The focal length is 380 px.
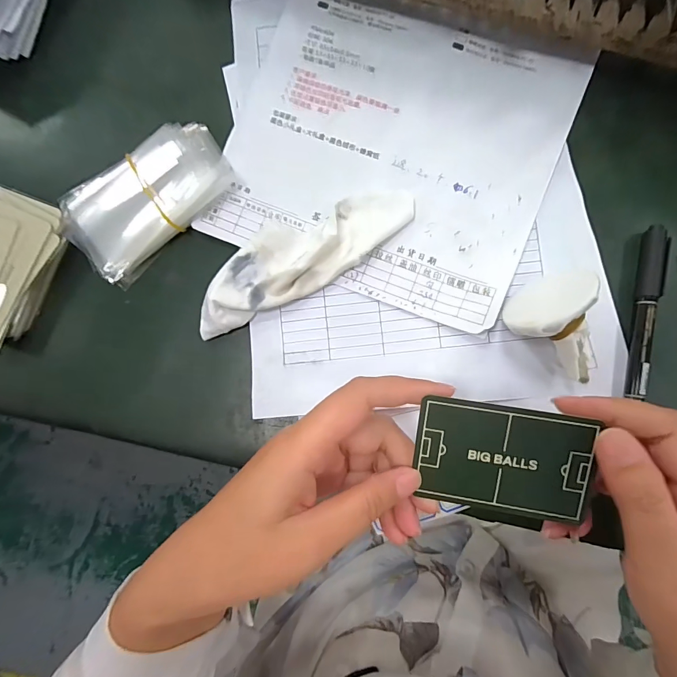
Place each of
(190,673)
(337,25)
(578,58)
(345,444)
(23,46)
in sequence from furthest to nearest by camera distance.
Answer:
(23,46) > (337,25) > (578,58) > (190,673) > (345,444)

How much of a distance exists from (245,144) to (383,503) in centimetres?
24.8

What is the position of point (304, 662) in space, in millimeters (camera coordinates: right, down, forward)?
(-27, 264, 298)

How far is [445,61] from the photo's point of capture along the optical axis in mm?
262

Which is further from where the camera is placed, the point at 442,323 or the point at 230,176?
the point at 230,176

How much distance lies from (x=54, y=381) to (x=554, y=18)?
0.399 metres

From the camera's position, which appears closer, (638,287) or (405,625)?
(638,287)

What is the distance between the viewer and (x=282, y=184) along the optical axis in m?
0.271

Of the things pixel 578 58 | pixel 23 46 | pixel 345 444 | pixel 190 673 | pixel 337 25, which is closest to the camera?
pixel 345 444

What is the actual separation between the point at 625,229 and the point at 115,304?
13.51 inches

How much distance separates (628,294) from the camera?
0.227m

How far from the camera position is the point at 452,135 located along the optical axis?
0.842 feet

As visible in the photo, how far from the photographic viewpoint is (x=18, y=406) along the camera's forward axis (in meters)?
0.290

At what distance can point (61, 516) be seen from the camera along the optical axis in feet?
3.597

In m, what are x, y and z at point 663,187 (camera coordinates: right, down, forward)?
(0.207, -0.096, 0.233)

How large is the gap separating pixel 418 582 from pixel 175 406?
0.850ft

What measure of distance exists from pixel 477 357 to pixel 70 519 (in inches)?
50.93

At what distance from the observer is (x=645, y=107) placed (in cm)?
24.0

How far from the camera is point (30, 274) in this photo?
282 millimetres

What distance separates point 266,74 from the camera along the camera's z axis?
0.931ft

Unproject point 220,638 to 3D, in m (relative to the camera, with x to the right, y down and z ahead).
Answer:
(-0.072, 0.185, 0.231)

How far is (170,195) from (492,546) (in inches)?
15.47

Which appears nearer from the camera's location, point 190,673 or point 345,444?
point 345,444
